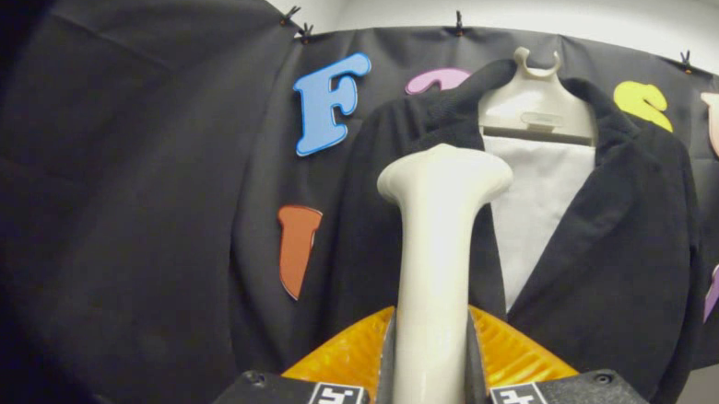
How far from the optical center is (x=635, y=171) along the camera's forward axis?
0.176 m

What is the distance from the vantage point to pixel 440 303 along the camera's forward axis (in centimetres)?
11.5

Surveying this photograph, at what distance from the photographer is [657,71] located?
45.5 centimetres

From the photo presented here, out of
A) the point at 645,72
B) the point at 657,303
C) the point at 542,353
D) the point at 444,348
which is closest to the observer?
the point at 542,353

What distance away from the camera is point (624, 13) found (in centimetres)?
72.1

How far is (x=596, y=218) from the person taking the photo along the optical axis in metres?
0.180

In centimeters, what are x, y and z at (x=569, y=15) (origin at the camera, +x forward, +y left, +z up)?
(89.5, -95.6, 108.7)

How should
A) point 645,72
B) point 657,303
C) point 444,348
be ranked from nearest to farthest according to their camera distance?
point 444,348
point 657,303
point 645,72

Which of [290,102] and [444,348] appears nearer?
[444,348]

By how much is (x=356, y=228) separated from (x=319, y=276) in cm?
7.4

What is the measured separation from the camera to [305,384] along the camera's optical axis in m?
0.073

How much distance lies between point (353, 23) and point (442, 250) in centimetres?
191.3

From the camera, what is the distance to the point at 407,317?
11.7cm

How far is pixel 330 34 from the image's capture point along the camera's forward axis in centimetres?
93.6

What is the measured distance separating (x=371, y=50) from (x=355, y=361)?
985 mm

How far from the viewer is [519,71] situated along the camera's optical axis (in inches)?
10.78

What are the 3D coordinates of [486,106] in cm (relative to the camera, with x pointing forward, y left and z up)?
(27.8, -13.0, 11.7)

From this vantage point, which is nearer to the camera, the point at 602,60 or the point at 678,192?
the point at 678,192

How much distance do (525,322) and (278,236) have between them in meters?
0.729

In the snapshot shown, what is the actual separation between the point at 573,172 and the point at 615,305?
14.5 cm

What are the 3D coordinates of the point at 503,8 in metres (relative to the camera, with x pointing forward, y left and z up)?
(1.082, -0.666, 1.166)

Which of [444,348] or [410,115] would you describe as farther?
[410,115]

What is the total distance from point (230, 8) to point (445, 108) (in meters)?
0.842
